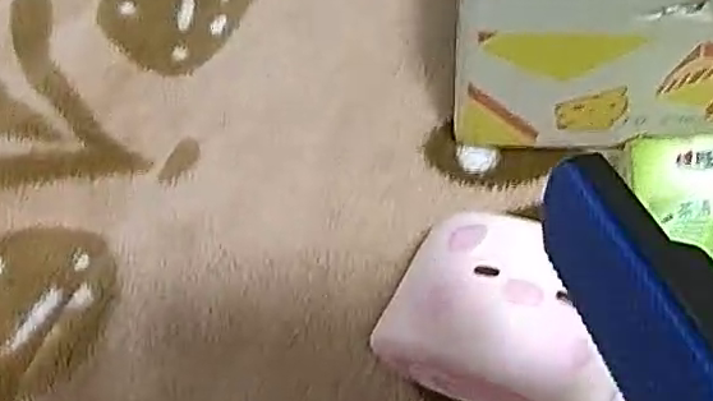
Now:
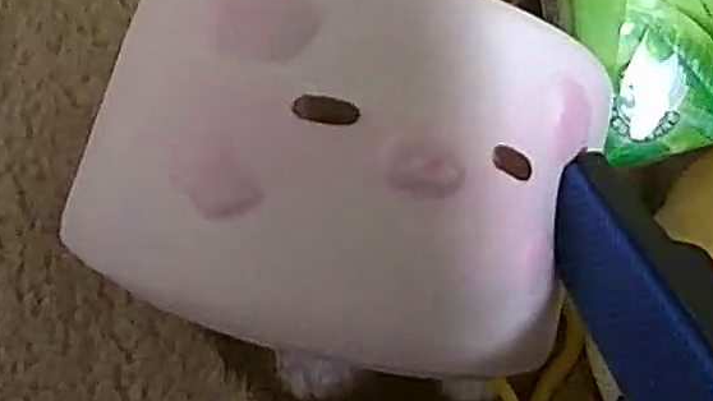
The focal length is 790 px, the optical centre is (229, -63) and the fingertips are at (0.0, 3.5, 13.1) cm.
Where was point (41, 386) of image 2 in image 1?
out of view
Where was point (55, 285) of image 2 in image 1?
[356, 391]
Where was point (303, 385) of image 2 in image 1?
out of view
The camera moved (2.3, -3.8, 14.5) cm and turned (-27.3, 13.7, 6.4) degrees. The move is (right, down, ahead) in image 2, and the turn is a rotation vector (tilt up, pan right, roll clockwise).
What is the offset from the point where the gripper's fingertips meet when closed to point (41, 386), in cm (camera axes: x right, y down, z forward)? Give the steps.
In image 1: out of view, so can't triangulate
Estimated depth ~ 12.6 cm
Right of the camera ~ -3.5 cm
Down from the camera ~ 8.3 cm
Offset = (right, down, depth) - fingertips = (-3.5, 8.3, 12.6) - (0.0, 3.5, 13.1) = (-3.5, 4.8, -0.5) cm
Is that point where the fingertips would close? no
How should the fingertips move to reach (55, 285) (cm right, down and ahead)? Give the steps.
In image 1: (356, 391)
Lens distortion: too large to triangulate
Estimated depth ~ 13.3 cm
Right of the camera ~ -3.2 cm
Down from the camera ~ 6.4 cm
Offset = (right, down, depth) - fingertips = (-3.2, 6.4, 13.3) - (0.0, 3.5, 13.1) = (-3.2, 2.9, 0.2) cm
Is that point where the fingertips would close? no
